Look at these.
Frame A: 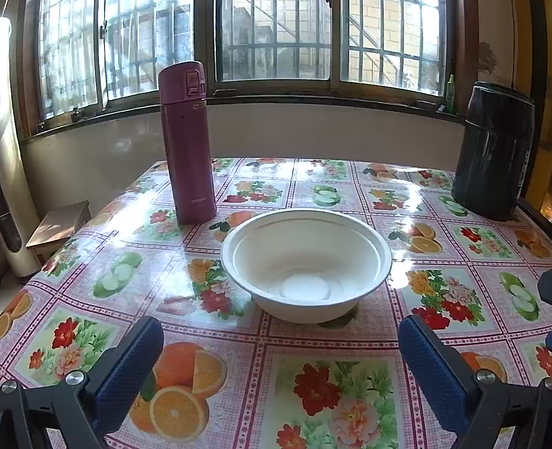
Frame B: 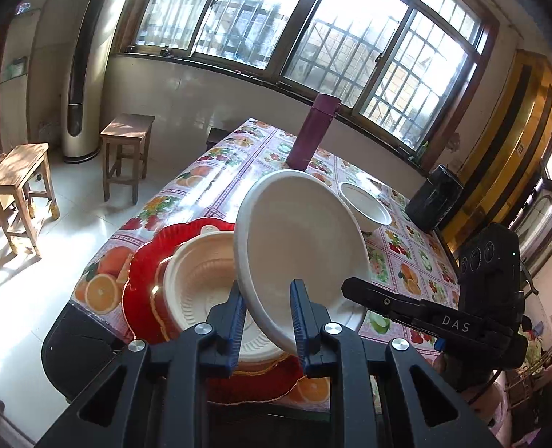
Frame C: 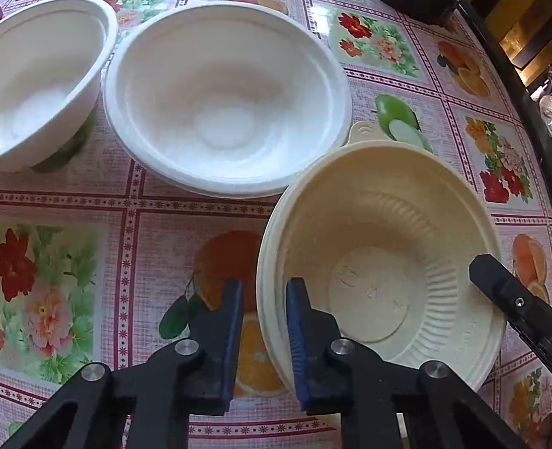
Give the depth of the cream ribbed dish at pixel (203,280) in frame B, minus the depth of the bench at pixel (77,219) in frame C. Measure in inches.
2.3 inches

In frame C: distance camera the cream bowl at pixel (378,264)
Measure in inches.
6.9 inches

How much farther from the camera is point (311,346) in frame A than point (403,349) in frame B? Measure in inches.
6.0 inches

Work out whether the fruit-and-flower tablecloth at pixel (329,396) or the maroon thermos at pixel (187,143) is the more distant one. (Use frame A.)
the maroon thermos

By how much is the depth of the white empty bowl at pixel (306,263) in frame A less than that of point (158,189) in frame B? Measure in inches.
43.4 inches

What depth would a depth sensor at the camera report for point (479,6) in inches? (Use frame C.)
33.3 inches

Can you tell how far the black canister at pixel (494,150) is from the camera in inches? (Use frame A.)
14.5 inches

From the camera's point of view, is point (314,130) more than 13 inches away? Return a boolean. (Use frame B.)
true

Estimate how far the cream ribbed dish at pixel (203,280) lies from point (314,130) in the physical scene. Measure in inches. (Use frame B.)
18.5 inches

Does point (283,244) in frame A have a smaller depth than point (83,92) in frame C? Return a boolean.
false

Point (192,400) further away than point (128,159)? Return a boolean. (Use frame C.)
false

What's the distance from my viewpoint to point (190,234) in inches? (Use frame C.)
6.5 inches

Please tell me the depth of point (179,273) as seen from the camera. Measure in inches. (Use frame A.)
11.8 inches

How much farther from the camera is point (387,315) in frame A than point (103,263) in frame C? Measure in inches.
3.5 inches

